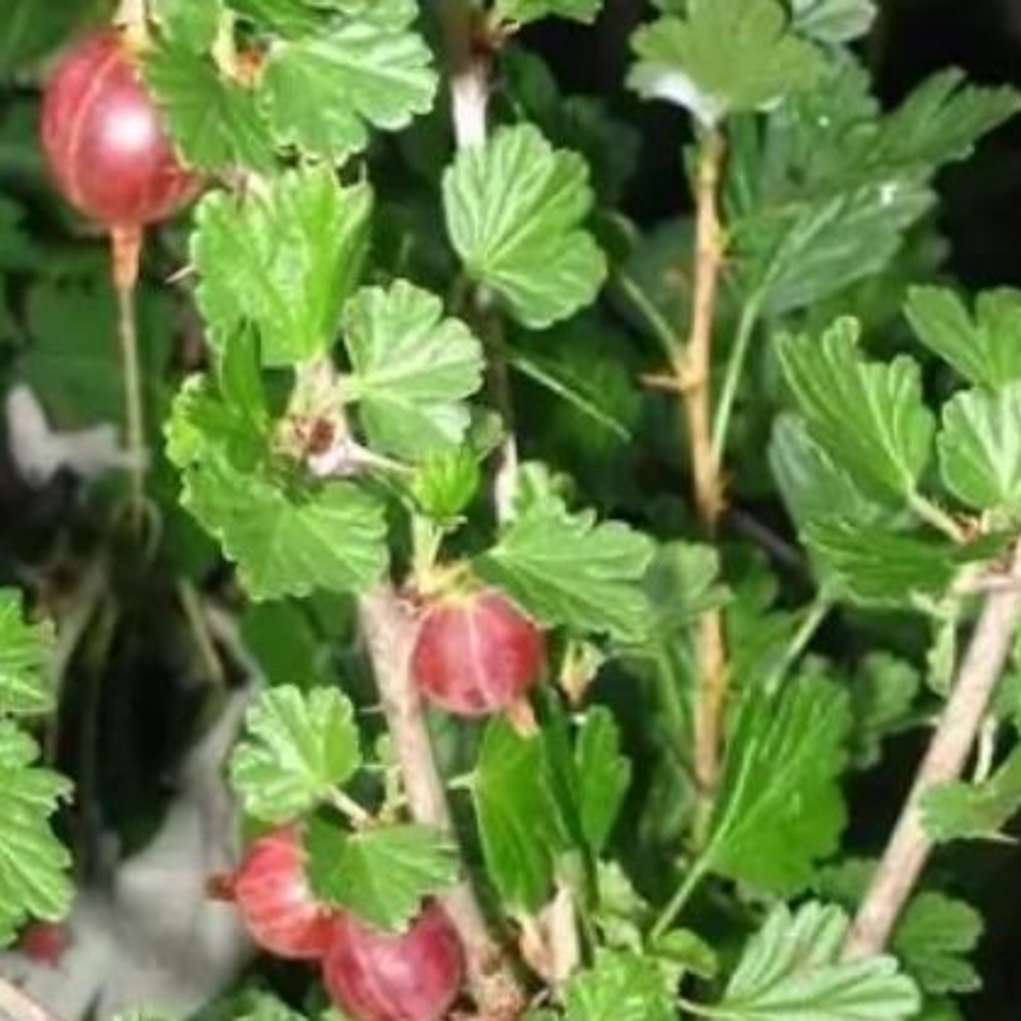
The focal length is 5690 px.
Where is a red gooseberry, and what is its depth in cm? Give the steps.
Location: (110, 137)
Endpoints: (76, 45), (142, 225)
Apparent span = √((142 − 76)² + (225 − 45)²) = 192 px
Actual span ≈ 1.8 cm
Depth = focal length × actual span ÷ apparent span = 5690 × 1.8 ÷ 192 = 53.3 cm
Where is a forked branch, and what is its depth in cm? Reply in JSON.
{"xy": [944, 744], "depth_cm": 55.9}
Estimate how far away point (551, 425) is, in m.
0.702
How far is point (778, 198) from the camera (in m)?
0.689
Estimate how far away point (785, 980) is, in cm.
58.4
